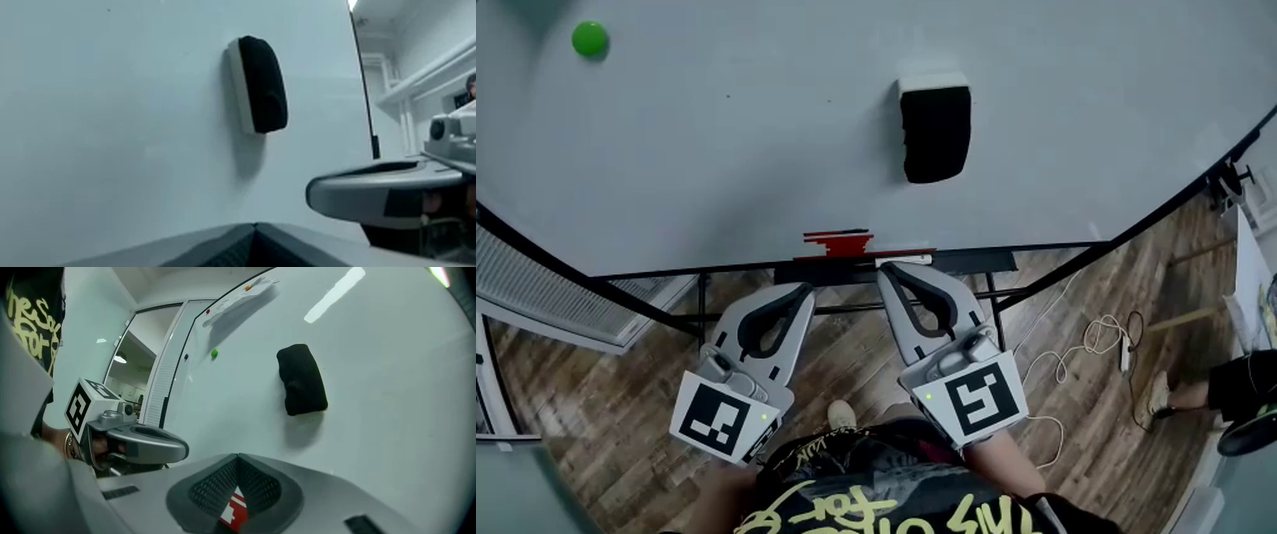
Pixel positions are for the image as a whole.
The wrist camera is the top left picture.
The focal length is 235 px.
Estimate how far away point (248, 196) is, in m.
0.23
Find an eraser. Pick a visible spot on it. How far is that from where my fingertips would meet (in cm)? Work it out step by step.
Where the fingertips would meet: pixel (263, 219), depth ≈ 11.0 cm
Eraser: pixel (259, 85), depth ≈ 22.9 cm
Forward = object depth − fingertip depth = 22.9 − 11.0 = 11.9 cm
Right of the fingertips ≈ 0.4 cm
Down from the fingertips ≈ -7.9 cm
Distance = √(forward² + right² + down²) = √(11.9² + 0.4² + (-7.9)²) = 14.3 cm
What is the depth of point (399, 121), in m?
3.27
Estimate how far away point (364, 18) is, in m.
3.20
